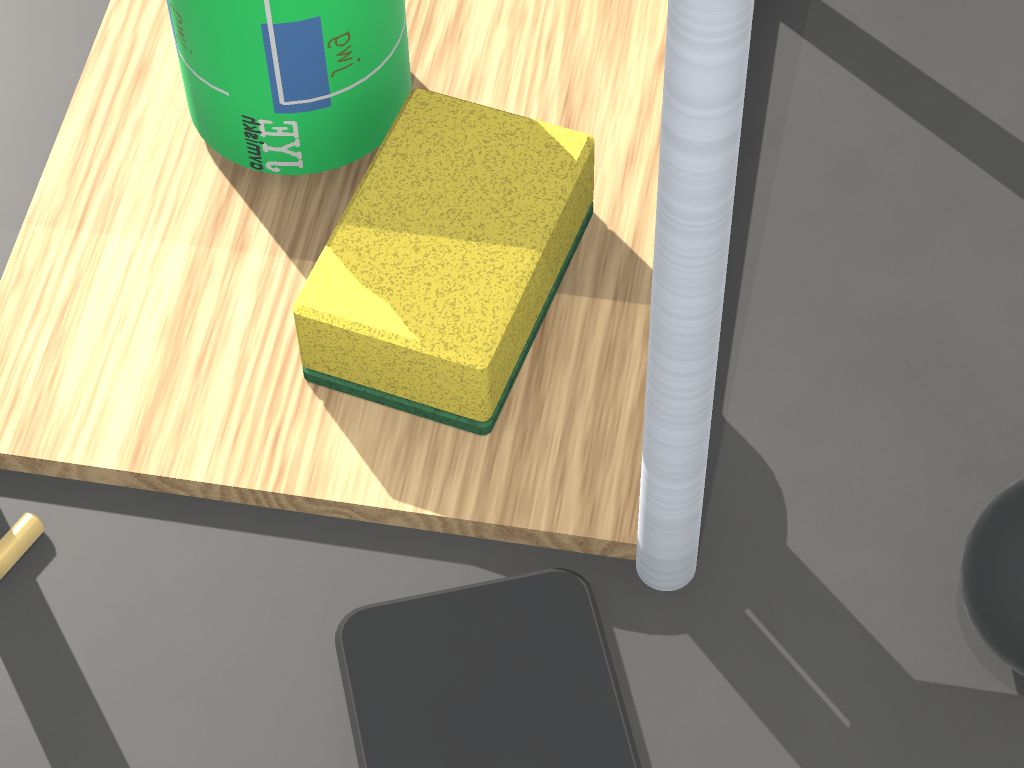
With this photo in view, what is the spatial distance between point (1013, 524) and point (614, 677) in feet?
0.363

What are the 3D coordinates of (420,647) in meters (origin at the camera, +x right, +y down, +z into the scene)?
(-0.024, 0.070, 0.578)

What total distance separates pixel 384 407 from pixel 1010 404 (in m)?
0.181

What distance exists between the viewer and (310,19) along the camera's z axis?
24.12 inches

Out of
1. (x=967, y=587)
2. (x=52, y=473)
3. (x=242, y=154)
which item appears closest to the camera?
(x=967, y=587)

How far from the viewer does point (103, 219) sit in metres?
0.664

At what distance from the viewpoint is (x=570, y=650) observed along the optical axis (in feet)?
1.893

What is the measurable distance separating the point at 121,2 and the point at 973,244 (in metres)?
0.287

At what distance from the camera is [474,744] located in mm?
562

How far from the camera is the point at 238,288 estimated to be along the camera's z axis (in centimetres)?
64.8

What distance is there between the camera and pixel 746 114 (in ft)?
2.281

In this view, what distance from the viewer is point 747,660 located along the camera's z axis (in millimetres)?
583

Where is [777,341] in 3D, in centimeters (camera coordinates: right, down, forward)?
(7.8, -1.3, 64.4)

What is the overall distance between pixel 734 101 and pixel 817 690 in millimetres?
200

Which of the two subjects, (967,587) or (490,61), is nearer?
(967,587)

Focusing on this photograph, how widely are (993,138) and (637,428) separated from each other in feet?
0.537

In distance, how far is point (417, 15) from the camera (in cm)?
71.1

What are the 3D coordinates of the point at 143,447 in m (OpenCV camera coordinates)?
(-0.104, 0.018, 0.616)

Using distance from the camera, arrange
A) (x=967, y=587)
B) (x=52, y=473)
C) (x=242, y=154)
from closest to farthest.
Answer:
(x=967, y=587)
(x=52, y=473)
(x=242, y=154)

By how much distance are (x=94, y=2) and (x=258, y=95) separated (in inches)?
4.78

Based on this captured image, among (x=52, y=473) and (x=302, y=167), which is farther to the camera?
(x=302, y=167)

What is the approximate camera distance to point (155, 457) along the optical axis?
614 millimetres
